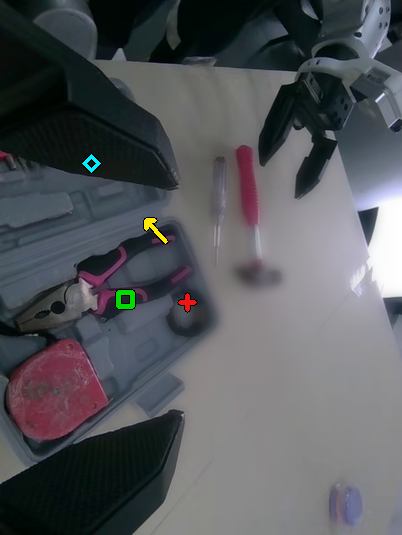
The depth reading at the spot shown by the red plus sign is 319 mm.
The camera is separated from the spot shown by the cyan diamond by 76 mm.
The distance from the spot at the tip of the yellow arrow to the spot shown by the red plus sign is 88 mm.
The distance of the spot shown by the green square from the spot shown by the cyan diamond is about 194 mm.
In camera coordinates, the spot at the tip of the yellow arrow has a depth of 291 mm.
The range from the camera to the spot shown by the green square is 261 mm.
